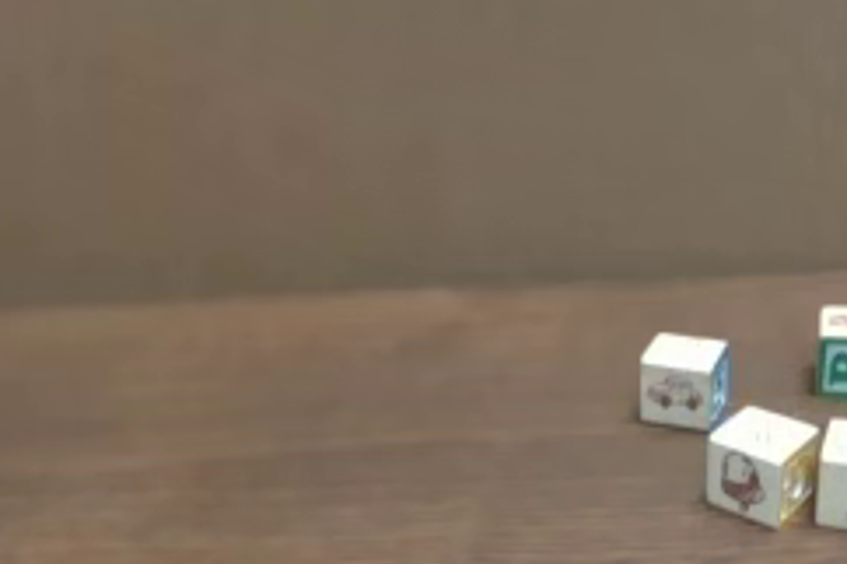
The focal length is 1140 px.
If the camera stays put, does the white cube @ <761, 453> need to go right or left to end up horizontally centred? Return JSON. -> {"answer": "left"}
With the gripper camera view in mind, would the white cube @ <761, 453> be narrower than 1.9 cm? Return JSON. -> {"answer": false}
